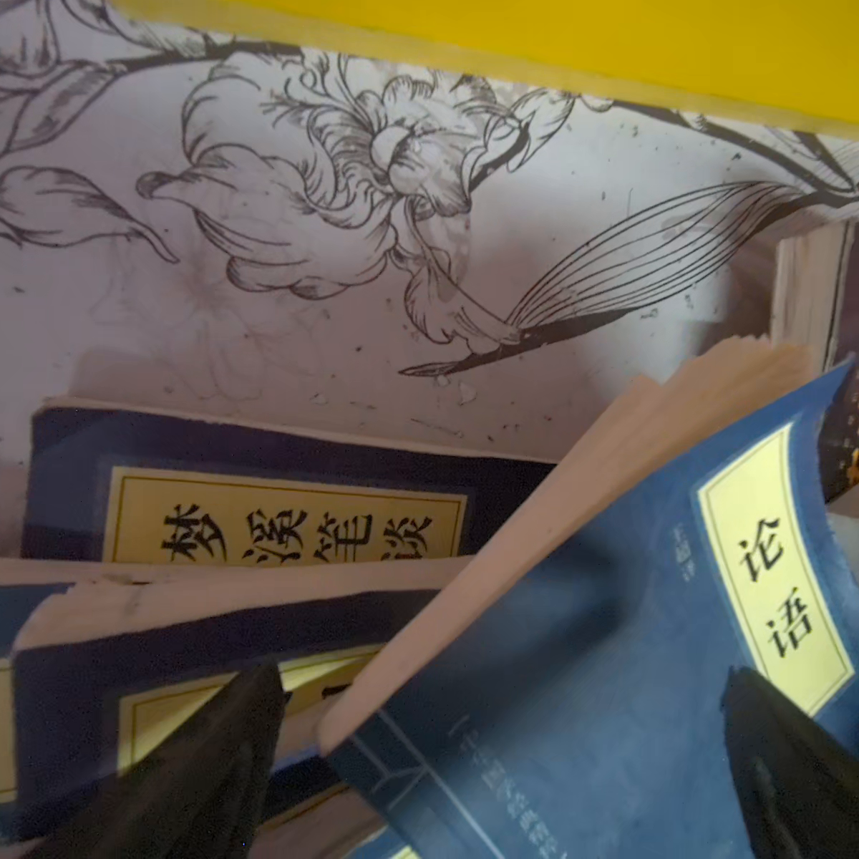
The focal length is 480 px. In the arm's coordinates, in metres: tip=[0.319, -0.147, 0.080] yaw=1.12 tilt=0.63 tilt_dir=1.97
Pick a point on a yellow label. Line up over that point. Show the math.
Yellow label: pixel (185, 517)
Spot straight below the gripper: (492, 694)
Error right in the picture ≈ -0.058 m
Error up in the picture ≈ 0.028 m
Picture right, in the arm's axes = (cos(yaw), sin(yaw)) = (cos(1.12), sin(1.12)) = (0.436, 0.900)
Picture up, in the arm's axes = (-sin(yaw), cos(yaw)) = (-0.900, 0.436)
Move = error right × picture right + error up × picture up = -0.058 × (0.436, 0.900) + 0.028 × (-0.900, 0.436) = (-0.050, -0.040) m
Target = tip + move = (0.319, -0.147) + (-0.050, -0.040) = (0.269, -0.187) m
Length of the move = √((-0.050)² + (-0.040)²) = 0.064 m
Already lined up (within 0.02 m)? 0.064 ≥ 0.02, so no
